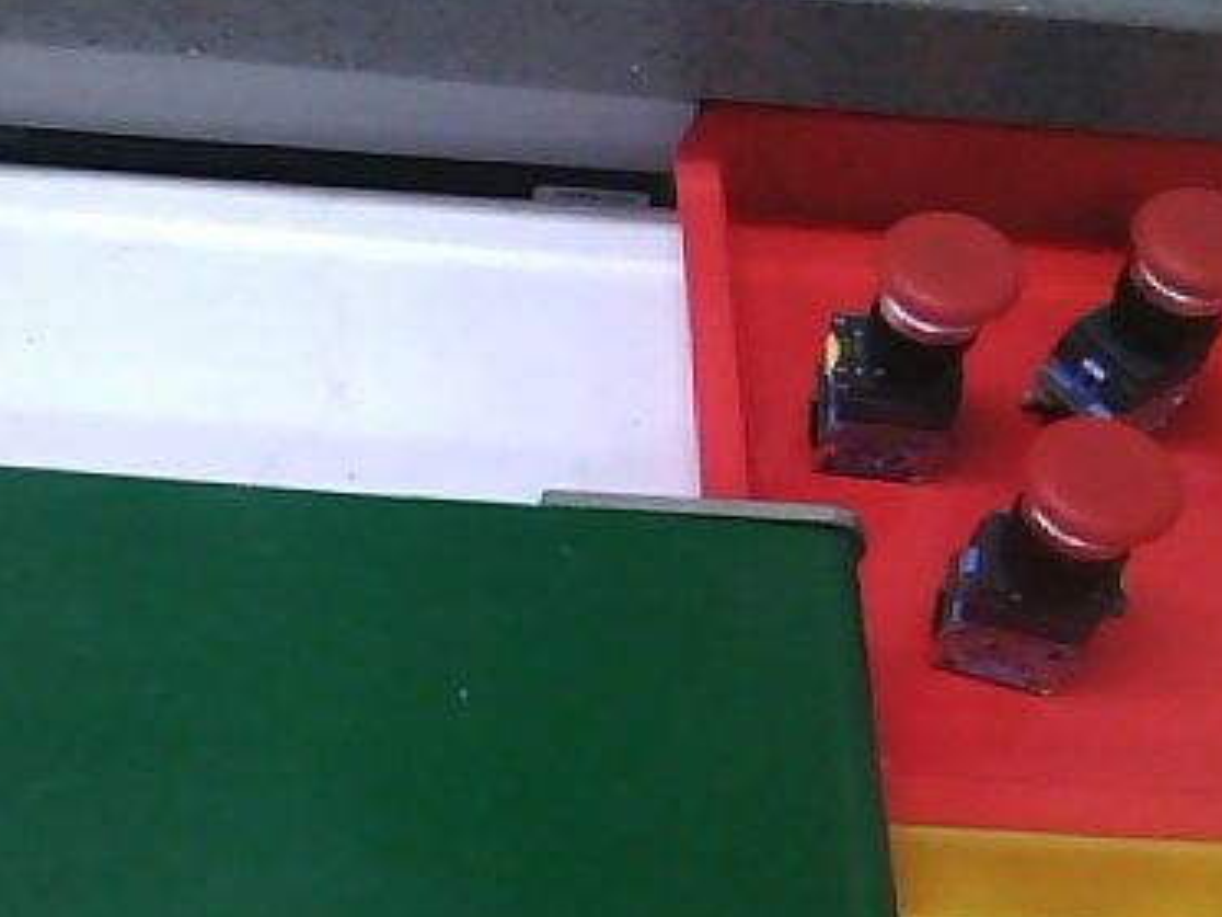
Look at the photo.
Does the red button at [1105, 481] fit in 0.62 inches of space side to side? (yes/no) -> No.
